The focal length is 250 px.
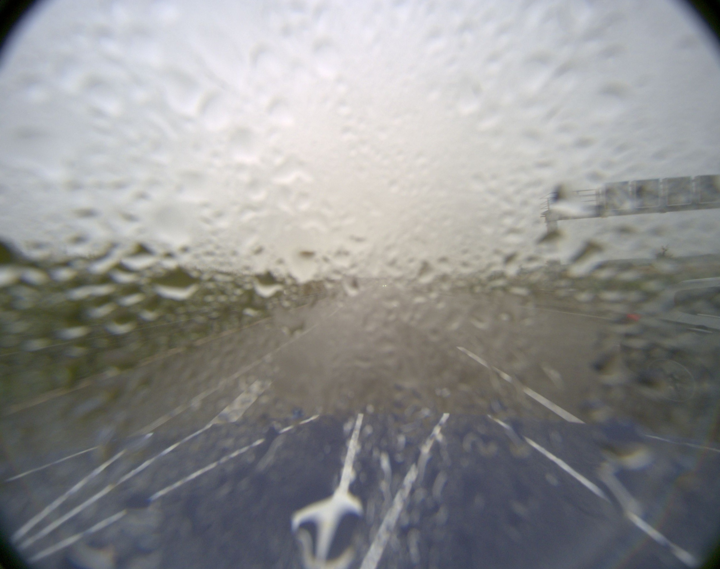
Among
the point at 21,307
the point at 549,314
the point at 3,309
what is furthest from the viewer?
the point at 21,307

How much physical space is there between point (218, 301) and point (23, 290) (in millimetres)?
8047

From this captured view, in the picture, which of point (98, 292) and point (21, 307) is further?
point (98, 292)

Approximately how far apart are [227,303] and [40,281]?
7247mm

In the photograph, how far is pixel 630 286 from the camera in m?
10.7

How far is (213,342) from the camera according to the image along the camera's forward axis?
8043 mm

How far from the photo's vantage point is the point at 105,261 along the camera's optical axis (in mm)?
13558

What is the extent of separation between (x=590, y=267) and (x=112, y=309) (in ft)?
188

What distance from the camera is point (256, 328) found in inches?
410

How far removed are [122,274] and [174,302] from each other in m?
2.69

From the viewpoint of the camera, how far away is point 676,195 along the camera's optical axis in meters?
13.8

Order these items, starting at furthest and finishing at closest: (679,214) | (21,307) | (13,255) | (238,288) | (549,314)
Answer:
(238,288)
(679,214)
(13,255)
(21,307)
(549,314)

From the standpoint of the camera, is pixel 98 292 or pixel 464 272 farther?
pixel 98 292

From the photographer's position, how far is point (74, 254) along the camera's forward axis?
1185cm

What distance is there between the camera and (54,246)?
34.9 feet

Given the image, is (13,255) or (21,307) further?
(13,255)

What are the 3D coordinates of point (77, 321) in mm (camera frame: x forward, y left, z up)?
(8357, 9372, -1135)

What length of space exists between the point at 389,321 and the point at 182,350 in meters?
7.41

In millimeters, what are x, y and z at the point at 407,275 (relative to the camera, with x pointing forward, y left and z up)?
(3841, -700, 185)

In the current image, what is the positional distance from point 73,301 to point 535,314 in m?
14.6

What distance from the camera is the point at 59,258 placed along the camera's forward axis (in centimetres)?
1130

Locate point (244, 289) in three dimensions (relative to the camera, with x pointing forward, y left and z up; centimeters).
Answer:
(2157, 999, -18)

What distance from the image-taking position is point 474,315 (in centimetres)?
1198
